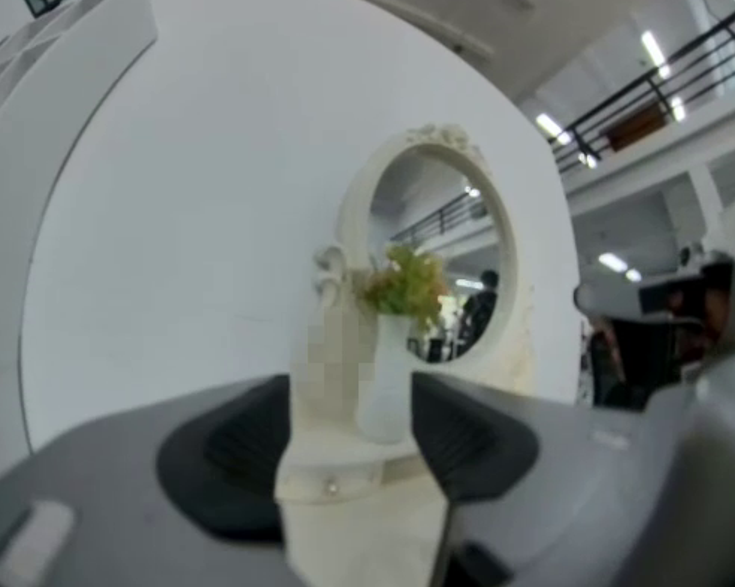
Query: Order the surface at (433, 121) and the surface at (157, 306) by distance to the camera: which is closest?
Result: The surface at (157, 306)
Query: How far away does the surface at (414, 93) sit from the point where this was shot?
Result: Roughly 0.589 metres
Query: How far away does the surface at (230, 345) sit from the point where this was shot?
Result: Roughly 0.376 metres
Query: Find the distance between the surface at (496, 287) and the camera.
Result: Roughly 0.621 metres
Query: How far away does the surface at (338, 414) sit from the point where this was shot?
Result: Roughly 0.395 metres
Query: How far is the surface at (357, 442) from the surface at (157, 306)?
Result: Roughly 0.431 metres
